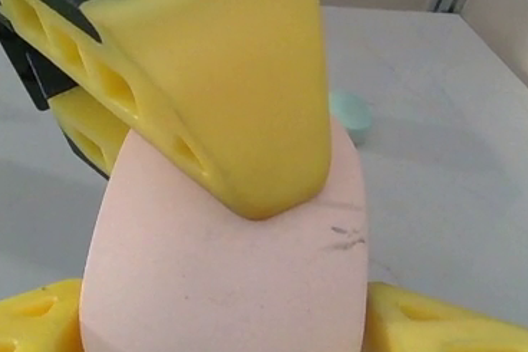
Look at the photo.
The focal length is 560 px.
Operator: Compute the depth of the case at (223, 323) in camera coordinates. Tell me briefly.
Robot: 75mm from the camera.
